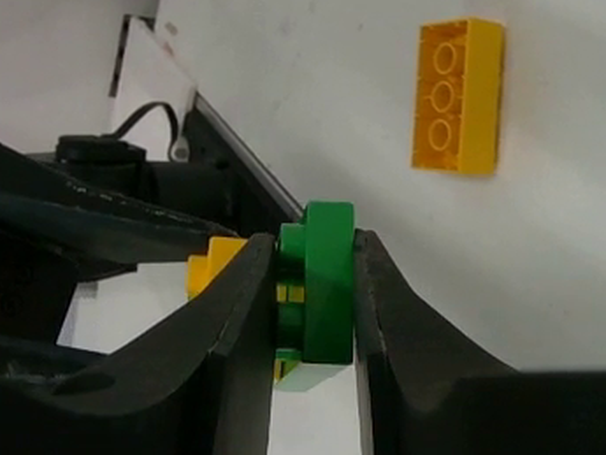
What's the distance from my viewpoint to pixel <594, 357> in mm?
250 millimetres

Depth to the yellow brick at <459, 95>, please. Give it in mm.
275 millimetres

For this image, determine the depth of pixel <332, 2>. Give it in mm.
390 millimetres

I'd like the distance from the camera to pixel <431, 143>. Give it in mm.
289 millimetres

camera to pixel <422, 260> distance pls
Give it in mm.
330 millimetres

Straight-line distance, pixel <594, 357> to the yellow brick at <459, 95> in mm?
111 millimetres

